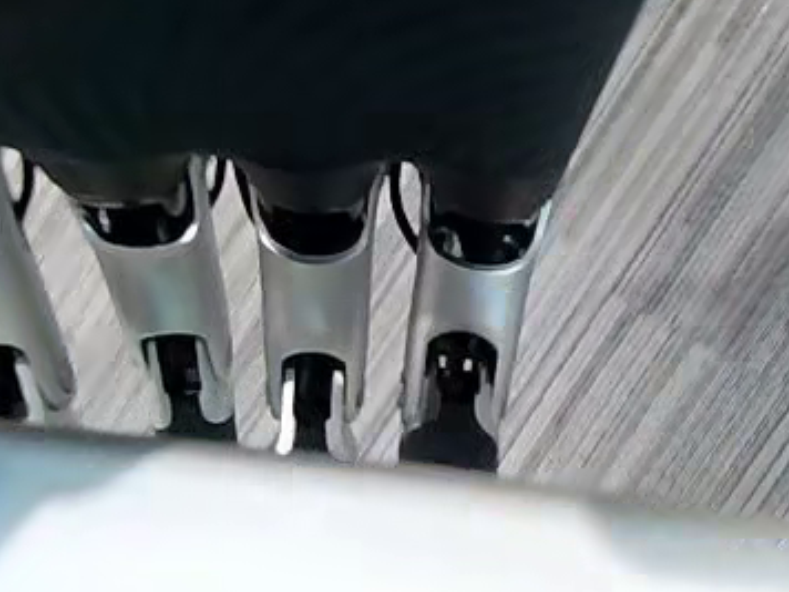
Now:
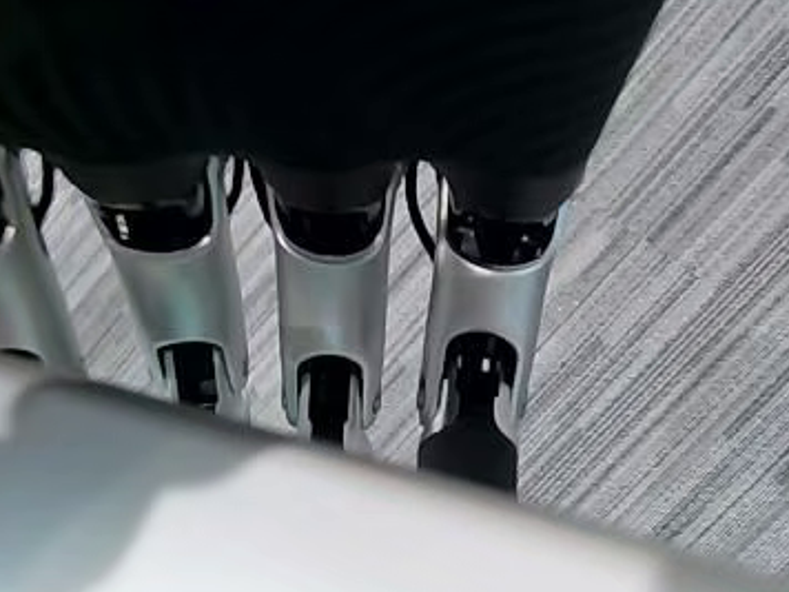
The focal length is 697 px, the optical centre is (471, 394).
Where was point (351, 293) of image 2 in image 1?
moved
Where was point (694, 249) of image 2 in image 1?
hidden
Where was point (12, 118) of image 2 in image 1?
on the gripper
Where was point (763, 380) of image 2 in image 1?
hidden
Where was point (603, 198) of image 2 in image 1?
hidden
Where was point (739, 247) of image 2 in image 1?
hidden
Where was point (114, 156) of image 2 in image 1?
on the gripper
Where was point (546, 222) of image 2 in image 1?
on the gripper
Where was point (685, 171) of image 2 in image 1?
hidden
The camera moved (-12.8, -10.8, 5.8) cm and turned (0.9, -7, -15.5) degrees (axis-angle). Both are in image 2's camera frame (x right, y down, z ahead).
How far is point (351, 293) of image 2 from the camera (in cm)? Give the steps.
In image 1: it moved, so can't triangulate
Depth by eye ≈ 12.9 cm
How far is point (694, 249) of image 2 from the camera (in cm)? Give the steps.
In image 1: hidden, so can't triangulate
Depth by eye ≈ 83.8 cm
